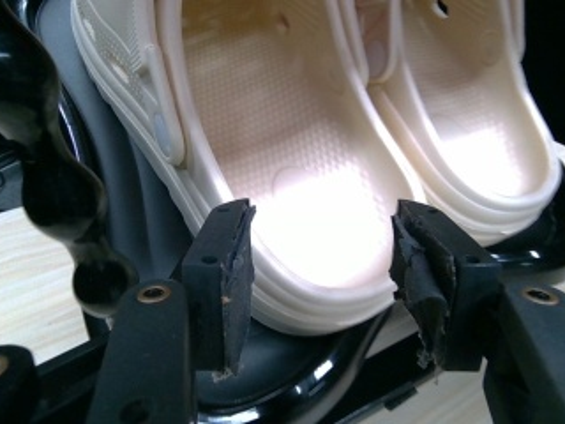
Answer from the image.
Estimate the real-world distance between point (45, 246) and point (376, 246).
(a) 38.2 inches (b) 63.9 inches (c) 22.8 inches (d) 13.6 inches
d
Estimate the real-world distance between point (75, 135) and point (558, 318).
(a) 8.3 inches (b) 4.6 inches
a
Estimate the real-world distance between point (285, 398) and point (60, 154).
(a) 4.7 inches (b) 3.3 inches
a
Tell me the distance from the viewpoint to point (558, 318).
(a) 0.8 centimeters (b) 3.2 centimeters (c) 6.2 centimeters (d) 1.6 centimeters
c
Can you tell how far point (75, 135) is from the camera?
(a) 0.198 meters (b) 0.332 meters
a
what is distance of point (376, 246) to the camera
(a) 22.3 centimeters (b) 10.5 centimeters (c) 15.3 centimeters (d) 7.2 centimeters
c
